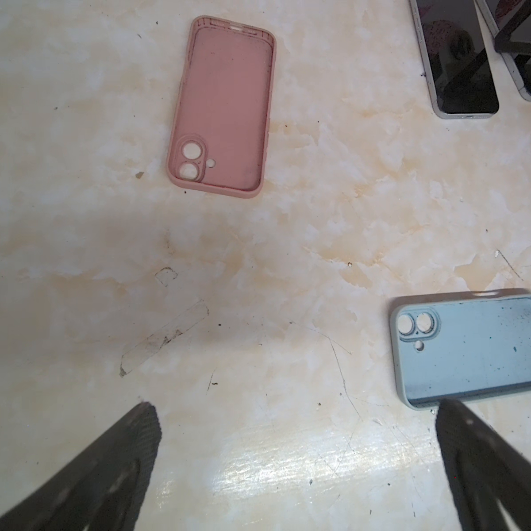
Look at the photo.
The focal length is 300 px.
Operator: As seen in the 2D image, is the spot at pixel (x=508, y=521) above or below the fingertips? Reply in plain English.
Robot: In the 2D image, the spot at pixel (x=508, y=521) is below the fingertips.
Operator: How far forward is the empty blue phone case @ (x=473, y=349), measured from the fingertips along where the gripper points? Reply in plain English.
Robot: The gripper's remaining advance to be level with the empty blue phone case @ (x=473, y=349) is 12.5 centimeters.
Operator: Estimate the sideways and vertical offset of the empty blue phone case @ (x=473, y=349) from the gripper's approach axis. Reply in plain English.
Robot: To center the empty blue phone case @ (x=473, y=349) on the tool axis, the gripper moves 15.1 centimeters right and 9.2 centimeters down.
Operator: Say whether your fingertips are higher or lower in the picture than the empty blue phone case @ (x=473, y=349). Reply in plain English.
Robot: In the picture, the fingertips appear lower than the empty blue phone case @ (x=473, y=349).
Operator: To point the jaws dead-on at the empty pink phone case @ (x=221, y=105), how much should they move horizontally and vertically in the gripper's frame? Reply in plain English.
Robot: For a straight-on approach to the empty pink phone case @ (x=221, y=105), shift the end effector 5.9 centimeters left and 7.9 centimeters up.
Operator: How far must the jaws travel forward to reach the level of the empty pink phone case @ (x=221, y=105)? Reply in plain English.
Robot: Counting only the direction the gripper points, the empty pink phone case @ (x=221, y=105) is ahead of the jaw tips by 21.6 centimeters.
